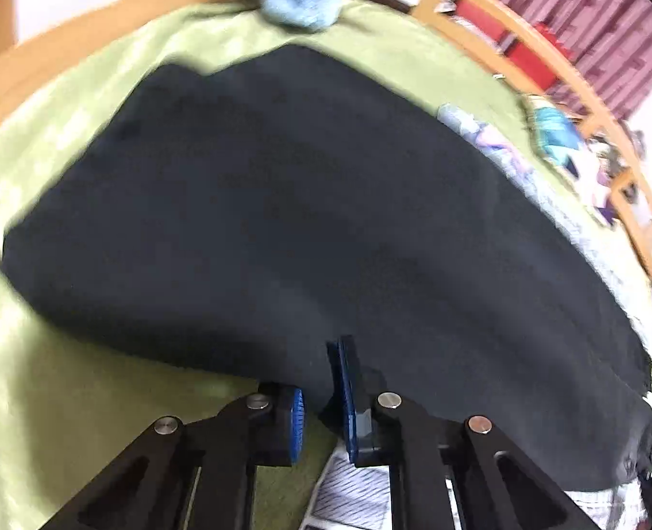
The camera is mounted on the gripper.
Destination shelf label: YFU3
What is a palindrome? A palindrome is a word or phrase that reads the same forwards and backwards.
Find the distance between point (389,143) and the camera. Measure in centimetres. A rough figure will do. About 20 centimeters.
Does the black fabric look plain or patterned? Plain
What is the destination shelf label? YFU3
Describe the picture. A black gripper is at a large piece of black fabric lying on a bed with a green cover and a wooden frame.
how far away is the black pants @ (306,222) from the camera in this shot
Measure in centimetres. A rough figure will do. About 14 centimeters.
